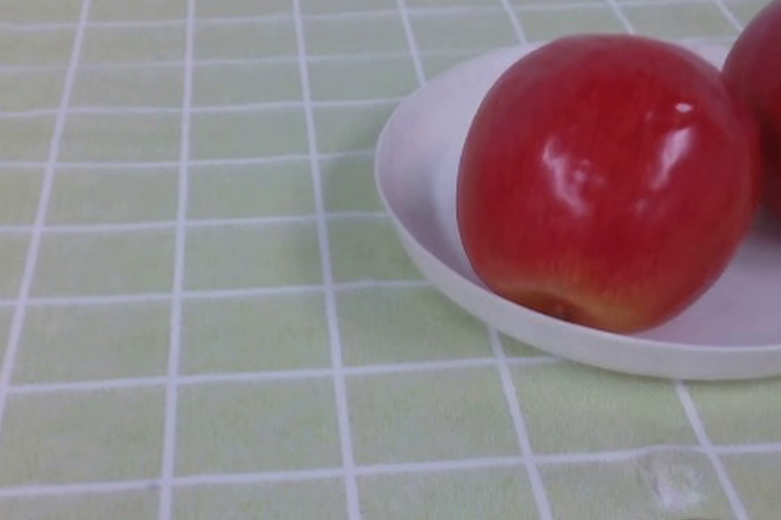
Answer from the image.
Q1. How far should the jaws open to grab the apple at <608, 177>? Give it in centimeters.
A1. 8.0

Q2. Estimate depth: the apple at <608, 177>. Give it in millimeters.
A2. 276

